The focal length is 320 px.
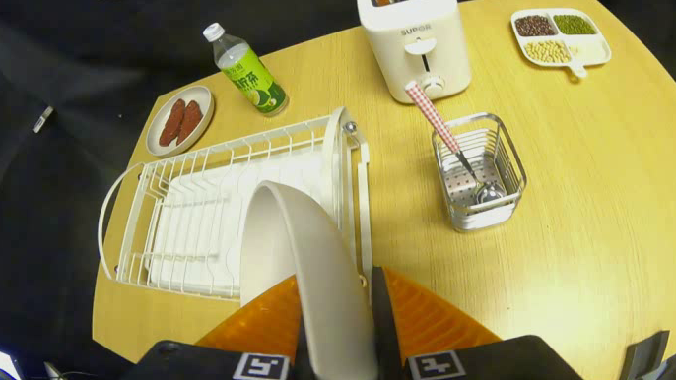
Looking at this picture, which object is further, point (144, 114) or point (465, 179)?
point (144, 114)

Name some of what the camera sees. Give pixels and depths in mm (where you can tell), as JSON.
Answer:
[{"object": "white plate", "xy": [313, 258]}, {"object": "dish rack", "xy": [145, 218], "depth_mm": 565}, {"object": "toaster", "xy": [415, 35], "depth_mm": 322}, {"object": "spoon", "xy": [444, 135], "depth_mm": 297}, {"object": "wire basket", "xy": [490, 175]}]

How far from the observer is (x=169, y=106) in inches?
27.22

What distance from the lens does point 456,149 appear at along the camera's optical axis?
0.303 m

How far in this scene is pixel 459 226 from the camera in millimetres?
336

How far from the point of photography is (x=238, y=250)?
1.450 ft

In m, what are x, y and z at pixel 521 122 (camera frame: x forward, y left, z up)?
(0.367, -0.242, 0.094)

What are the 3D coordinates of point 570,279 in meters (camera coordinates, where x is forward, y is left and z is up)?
(0.261, -0.236, -0.119)

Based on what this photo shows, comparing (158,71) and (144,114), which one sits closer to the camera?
(158,71)

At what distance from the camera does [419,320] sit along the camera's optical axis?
10.1 centimetres

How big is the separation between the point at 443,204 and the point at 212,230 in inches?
13.58

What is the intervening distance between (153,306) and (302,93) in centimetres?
52.9

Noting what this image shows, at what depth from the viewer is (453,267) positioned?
0.326 meters

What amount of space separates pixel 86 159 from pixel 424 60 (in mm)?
1115

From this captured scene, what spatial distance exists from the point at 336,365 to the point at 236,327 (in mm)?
37

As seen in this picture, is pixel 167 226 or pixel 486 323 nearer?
pixel 486 323

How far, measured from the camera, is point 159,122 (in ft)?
2.228

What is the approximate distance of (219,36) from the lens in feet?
1.329
